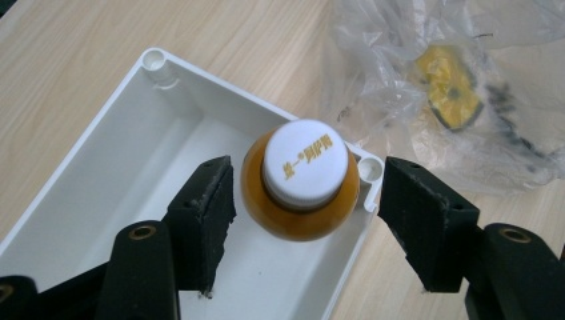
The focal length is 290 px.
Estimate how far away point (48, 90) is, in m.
0.29
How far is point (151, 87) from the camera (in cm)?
22.8
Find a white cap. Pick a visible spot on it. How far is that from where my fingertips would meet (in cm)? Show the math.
Where the fingertips would meet: pixel (307, 179), depth ≈ 11.4 cm
White cap: pixel (304, 162), depth ≈ 9.9 cm
Forward = object depth − fingertip depth = 9.9 − 11.4 = -1.5 cm
Right of the fingertips ≈ -0.2 cm
Down from the fingertips ≈ -0.7 cm
Total distance = √(forward² + right² + down²) = √((-1.5)² + (-0.2)² + (-0.7)²) = 1.7 cm
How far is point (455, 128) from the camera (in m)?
0.27
